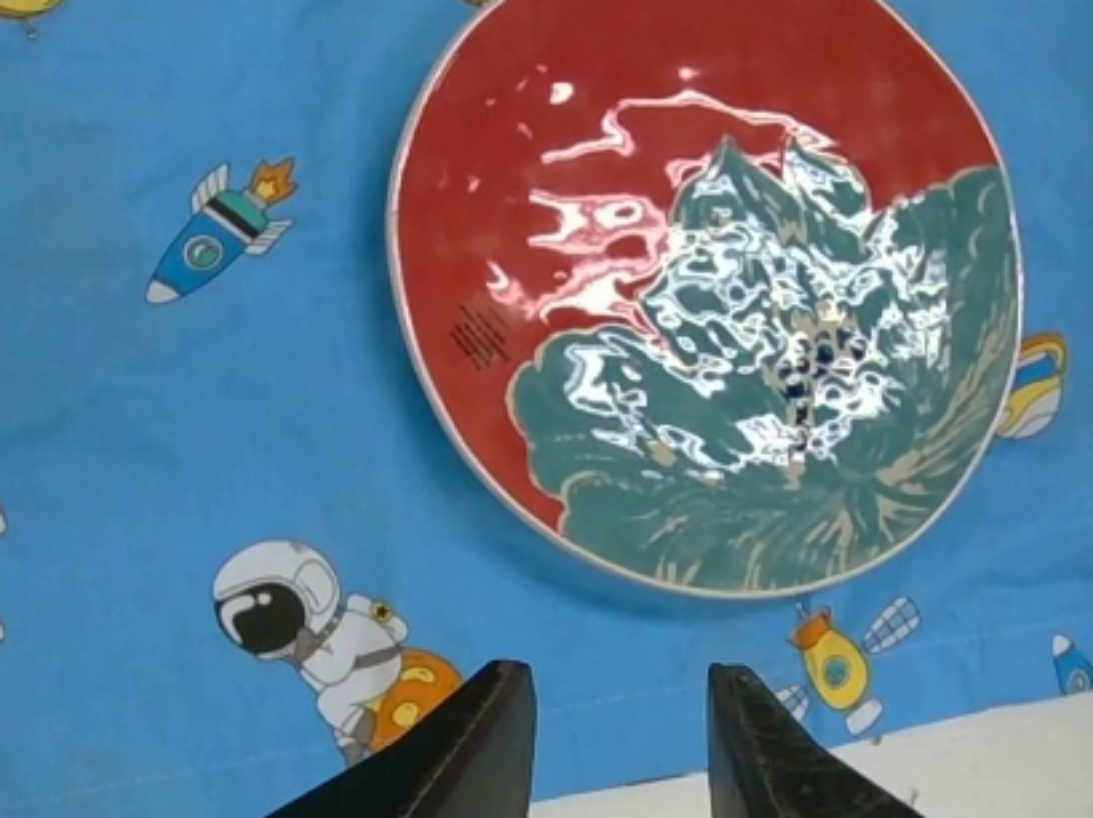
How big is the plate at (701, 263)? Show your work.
Physical span ≈ 21.3 cm
Edges: (470, 28), (946, 504)
Span in the image = sqrt((946 - 470)^2 + (504 - 28)^2) = 673 px
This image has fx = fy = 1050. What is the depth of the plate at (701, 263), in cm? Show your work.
Distance from the camera = focal length * physical span / span in the image = 1050 * 21.3 / 673 = 33.2 cm
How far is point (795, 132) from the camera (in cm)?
35.5
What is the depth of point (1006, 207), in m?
0.365
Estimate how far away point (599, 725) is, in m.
0.343
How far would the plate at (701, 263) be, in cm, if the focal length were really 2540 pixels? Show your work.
Distance from the camera = focal length * physical span / span in the image = 2540 * 21.3 / 673 = 80.4 cm
